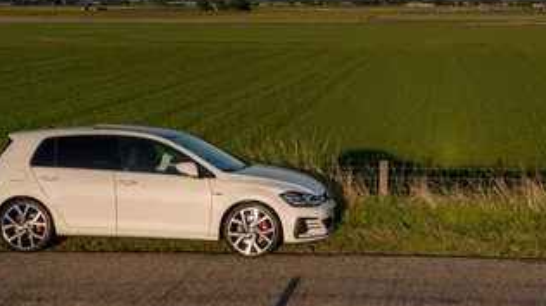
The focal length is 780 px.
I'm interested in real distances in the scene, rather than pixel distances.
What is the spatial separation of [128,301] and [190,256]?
1.76m

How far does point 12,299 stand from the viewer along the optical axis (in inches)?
329

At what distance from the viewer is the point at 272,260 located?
972cm

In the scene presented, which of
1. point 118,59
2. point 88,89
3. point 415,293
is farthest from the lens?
point 118,59

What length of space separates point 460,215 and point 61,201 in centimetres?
555

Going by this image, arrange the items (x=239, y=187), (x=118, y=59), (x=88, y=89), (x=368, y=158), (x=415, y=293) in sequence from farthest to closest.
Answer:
(x=118, y=59), (x=88, y=89), (x=368, y=158), (x=239, y=187), (x=415, y=293)

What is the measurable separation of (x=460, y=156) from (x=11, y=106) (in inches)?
776

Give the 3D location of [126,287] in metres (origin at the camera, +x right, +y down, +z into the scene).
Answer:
(-1.60, 1.48, 8.69)

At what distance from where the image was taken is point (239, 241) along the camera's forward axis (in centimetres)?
989

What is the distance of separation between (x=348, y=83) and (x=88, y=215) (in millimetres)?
34344

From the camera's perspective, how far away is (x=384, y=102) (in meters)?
35.3

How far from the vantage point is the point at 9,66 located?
53109 mm

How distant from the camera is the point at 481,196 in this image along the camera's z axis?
1184cm

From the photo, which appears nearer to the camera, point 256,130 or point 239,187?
point 239,187

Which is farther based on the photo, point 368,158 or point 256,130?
point 256,130

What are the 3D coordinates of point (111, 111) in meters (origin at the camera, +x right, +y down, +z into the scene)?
(-6.40, -1.65, 31.56)

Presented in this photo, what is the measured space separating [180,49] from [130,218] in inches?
2538

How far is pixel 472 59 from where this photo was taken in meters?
61.1

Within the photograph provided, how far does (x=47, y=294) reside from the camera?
27.9ft

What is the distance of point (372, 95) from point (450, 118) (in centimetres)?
797

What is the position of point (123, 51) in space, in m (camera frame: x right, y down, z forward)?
(-13.14, -9.01, 69.92)

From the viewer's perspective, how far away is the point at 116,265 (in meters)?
9.58

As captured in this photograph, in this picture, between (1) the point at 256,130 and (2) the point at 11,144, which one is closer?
(2) the point at 11,144
